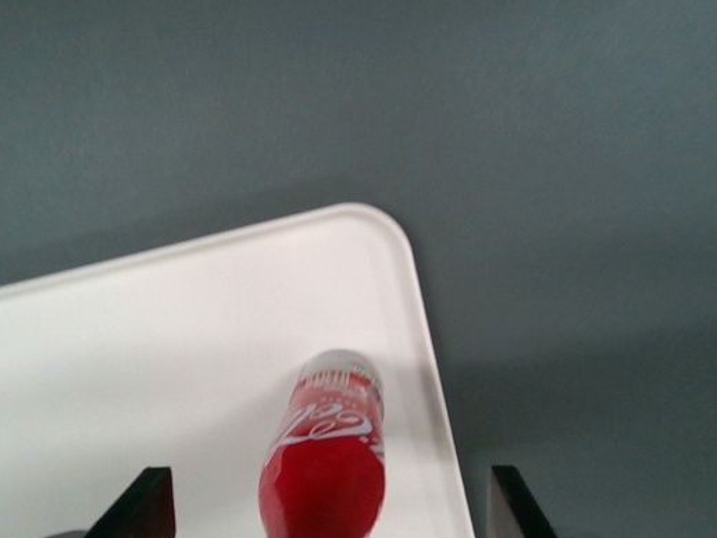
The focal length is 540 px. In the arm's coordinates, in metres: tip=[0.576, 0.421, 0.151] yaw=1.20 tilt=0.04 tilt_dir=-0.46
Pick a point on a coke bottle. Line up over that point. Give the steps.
Coke bottle: at (323, 469)
Spot straight below the gripper: (345, 337)
Offset right in the image ~ -0.003 m
Offset up in the image ~ -0.011 m
Image right, in the arm's axes = (cos(yaw), sin(yaw)) = (cos(1.20), sin(1.20)) = (0.362, 0.932)
Image up, in the arm's axes = (-sin(yaw), cos(yaw)) = (-0.932, 0.362)
Move = offset right * image right + offset up * image up = -0.003 * (0.362, 0.932) + (-0.011) * (-0.932, 0.362) = (0.009, -0.007) m
Target = tip + move = (0.576, 0.421) + (0.009, -0.007) = (0.585, 0.414) m
Distance to move = sqrt(0.009**2 + (-0.007)**2) = 0.011 m
Lined up before moving (within 0.02 m)? 0.011 < 0.02, so yes
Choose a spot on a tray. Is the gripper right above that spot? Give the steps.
Tray: at (61, 382)
Spot straight below the gripper: (345, 337)
Offset right in the image ~ -0.173 m
Offset up in the image ~ -0.025 m
Image right, in the arm's axes = (cos(yaw), sin(yaw)) = (cos(1.20), sin(1.20)) = (0.362, 0.932)
Image up, in the arm's axes = (-sin(yaw), cos(yaw)) = (-0.932, 0.362)
Move = offset right * image right + offset up * image up = -0.173 * (0.362, 0.932) + (-0.025) * (-0.932, 0.362) = (-0.039, -0.170) m
Target = tip + move = (0.576, 0.421) + (-0.039, -0.170) = (0.537, 0.251) m
Distance to move = sqrt((-0.039)**2 + (-0.170)**2) = 0.174 m
Lined up (within 0.02 m)? 0.174 >= 0.02, so no
